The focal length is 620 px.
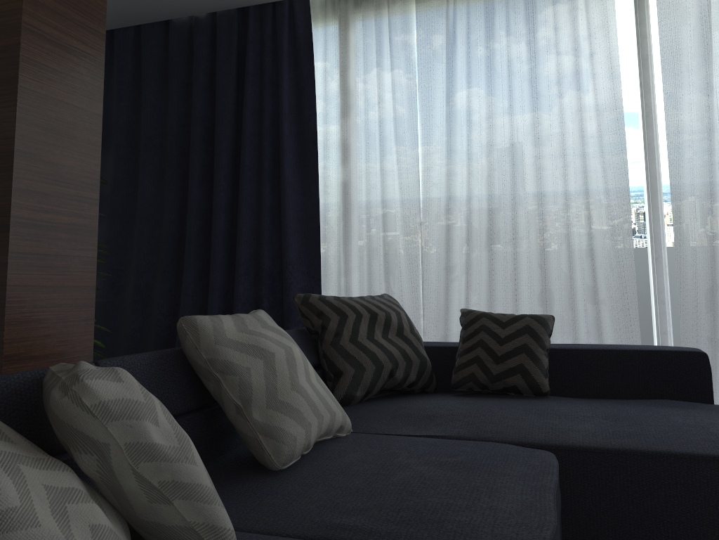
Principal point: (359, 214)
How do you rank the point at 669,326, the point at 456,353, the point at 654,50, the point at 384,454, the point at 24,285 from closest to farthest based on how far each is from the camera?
1. the point at 384,454
2. the point at 24,285
3. the point at 456,353
4. the point at 669,326
5. the point at 654,50

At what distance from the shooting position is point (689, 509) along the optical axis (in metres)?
1.69

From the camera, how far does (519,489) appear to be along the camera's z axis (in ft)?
4.64

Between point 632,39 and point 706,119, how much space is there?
2.10 ft

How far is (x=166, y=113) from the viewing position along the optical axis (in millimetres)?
4116

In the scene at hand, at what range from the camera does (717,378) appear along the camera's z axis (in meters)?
2.94

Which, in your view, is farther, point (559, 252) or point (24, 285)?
point (559, 252)

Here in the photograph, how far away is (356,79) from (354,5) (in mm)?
474

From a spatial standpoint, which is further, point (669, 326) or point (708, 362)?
point (669, 326)

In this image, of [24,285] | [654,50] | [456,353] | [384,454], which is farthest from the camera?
[654,50]

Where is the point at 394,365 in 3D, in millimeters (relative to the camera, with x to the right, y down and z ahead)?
(141, 612, 2509)

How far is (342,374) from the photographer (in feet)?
7.84

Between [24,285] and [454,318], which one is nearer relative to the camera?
[24,285]

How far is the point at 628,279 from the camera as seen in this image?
10.4 feet

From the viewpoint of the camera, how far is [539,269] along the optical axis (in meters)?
3.29

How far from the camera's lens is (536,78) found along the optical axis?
3.39 metres

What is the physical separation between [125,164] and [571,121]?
283 cm

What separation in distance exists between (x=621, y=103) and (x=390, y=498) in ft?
8.64

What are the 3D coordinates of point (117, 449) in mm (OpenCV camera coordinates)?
(-362, 351, 928)

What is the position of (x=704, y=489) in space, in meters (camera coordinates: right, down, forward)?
(0.94, 0.74, 1.69)

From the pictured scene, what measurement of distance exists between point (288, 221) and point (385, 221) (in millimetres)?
594

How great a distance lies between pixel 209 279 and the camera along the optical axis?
3.81 meters

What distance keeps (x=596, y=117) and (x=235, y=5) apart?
7.52ft
